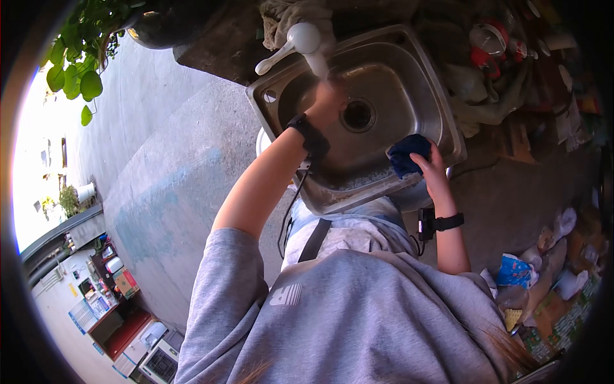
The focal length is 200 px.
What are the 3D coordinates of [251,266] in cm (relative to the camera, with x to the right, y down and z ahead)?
(-7.4, 8.9, 21.0)

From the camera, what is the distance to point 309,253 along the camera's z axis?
0.389 m

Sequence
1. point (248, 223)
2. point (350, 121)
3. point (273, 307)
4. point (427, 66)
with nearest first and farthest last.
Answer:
point (273, 307), point (248, 223), point (427, 66), point (350, 121)

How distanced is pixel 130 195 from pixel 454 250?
3.409 metres

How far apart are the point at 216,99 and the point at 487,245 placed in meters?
2.882

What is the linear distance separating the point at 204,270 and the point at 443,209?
39.1 cm

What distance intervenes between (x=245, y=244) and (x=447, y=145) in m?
0.489

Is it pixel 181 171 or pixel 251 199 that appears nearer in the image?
pixel 251 199

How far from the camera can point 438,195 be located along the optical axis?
0.321 meters

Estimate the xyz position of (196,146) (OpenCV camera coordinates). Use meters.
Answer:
(-1.037, -0.375, 1.469)

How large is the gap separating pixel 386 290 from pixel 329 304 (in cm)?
6.7

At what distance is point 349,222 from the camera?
485 millimetres

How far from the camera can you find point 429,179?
0.329 m

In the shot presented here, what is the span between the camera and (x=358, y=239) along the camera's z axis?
0.386m

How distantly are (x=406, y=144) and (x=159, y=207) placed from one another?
7.814 feet

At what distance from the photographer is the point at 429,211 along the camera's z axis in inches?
14.11

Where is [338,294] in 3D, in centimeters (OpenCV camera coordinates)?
(2.6, 11.7, 19.8)

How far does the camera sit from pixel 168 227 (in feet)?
5.742

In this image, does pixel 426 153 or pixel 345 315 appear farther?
pixel 426 153

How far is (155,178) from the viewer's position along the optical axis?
1.659m

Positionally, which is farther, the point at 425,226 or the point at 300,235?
the point at 300,235

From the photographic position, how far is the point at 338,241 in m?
0.396

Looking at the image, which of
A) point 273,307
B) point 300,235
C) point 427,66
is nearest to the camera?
point 273,307
